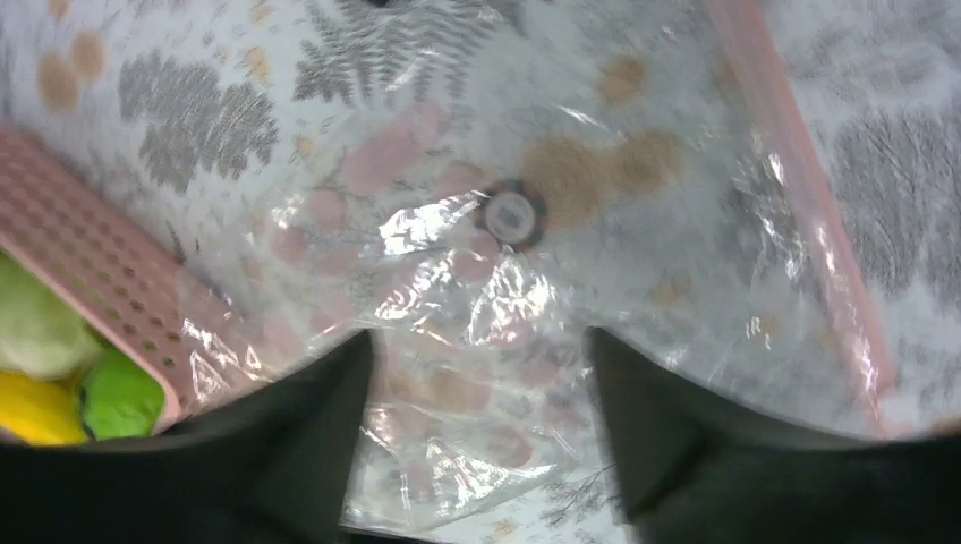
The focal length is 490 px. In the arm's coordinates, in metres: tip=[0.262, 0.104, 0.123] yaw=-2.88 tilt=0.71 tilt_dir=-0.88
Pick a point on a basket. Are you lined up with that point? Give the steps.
Basket: at (71, 237)
Going straight down, the gripper lands at: (562, 261)
Error right in the image ≈ -0.302 m
Error up in the image ≈ 0.007 m
Image right, in the arm's axes = (cos(yaw), sin(yaw)) = (cos(-2.88), sin(-2.88)) = (-0.966, -0.259)
Image up, in the arm's axes = (-sin(yaw), cos(yaw)) = (0.259, -0.966)
Move = error right * image right + error up * image up = -0.302 * (-0.966, -0.259) + 0.007 * (0.259, -0.966) = (0.294, 0.071) m
Target = tip + move = (0.262, 0.104) + (0.294, 0.071) = (0.556, 0.175) m
Length of the move = sqrt(0.294^2 + 0.071^2) = 0.302 m
Lined up (within 0.02 m)? 0.302 >= 0.02, so no
